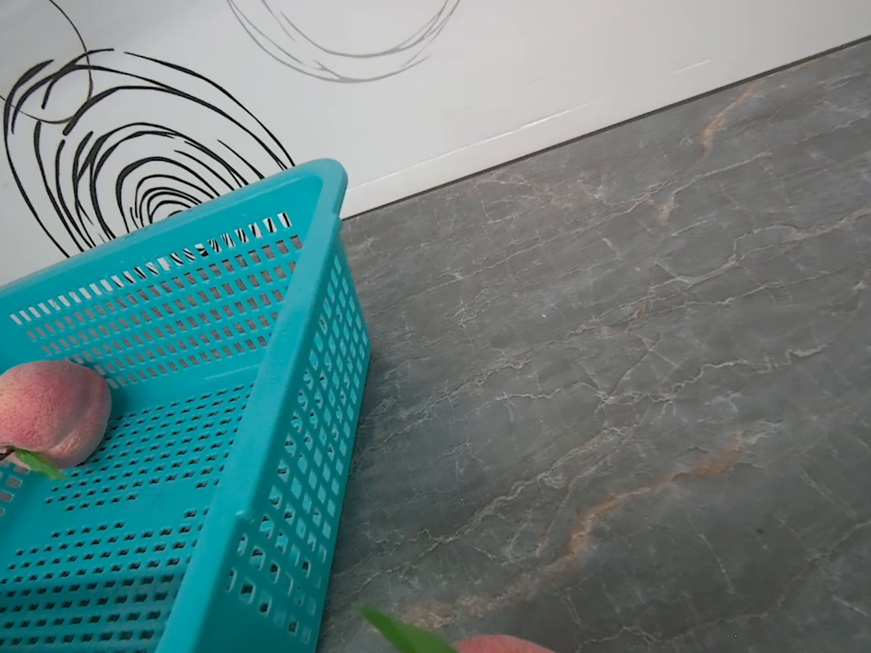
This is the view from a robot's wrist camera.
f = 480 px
[request] Say whether the green leaf at x=31, y=458 is less than 50 centimeters from the pincer tips. Return JSON.
[reply] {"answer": true}
[request] To get my fingers lined up with the pink peach at x=45, y=405, which way and how far do I move sideways? [centimetres] Return JSON. Count right as positive.
[reply] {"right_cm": -27.9}
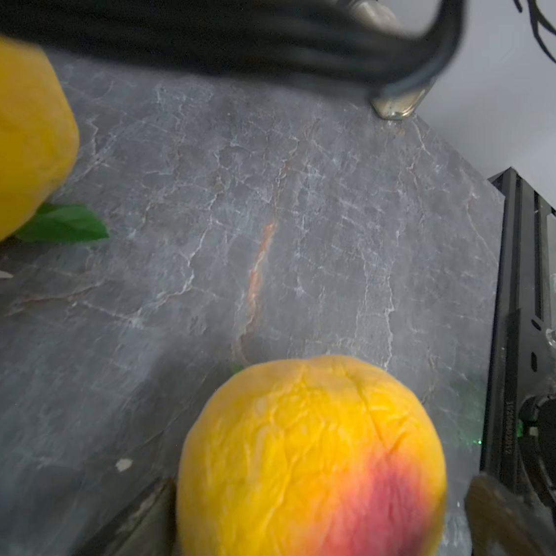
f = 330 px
[request] Say whether the plain yellow toy peach at x=312, y=500 is less than 4.1 centimeters from the pincer tips. Return JSON.
[reply] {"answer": true}
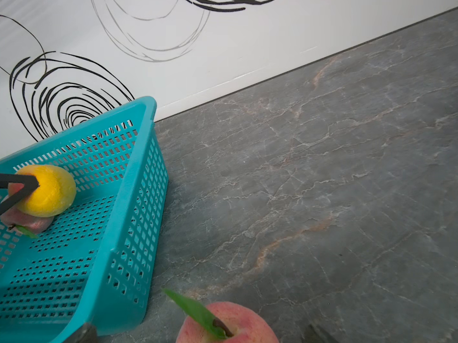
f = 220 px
[request] Say whether the green leaf at x=21, y=228 is less than 60 centimeters from the pincer tips. Return JSON.
[reply] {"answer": true}
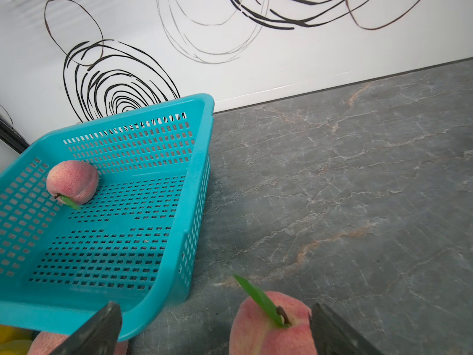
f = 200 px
[request] Say whether the turquoise basket at x=35, y=260 is less than 50 centimeters from the pincer tips. Return JSON.
[reply] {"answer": true}
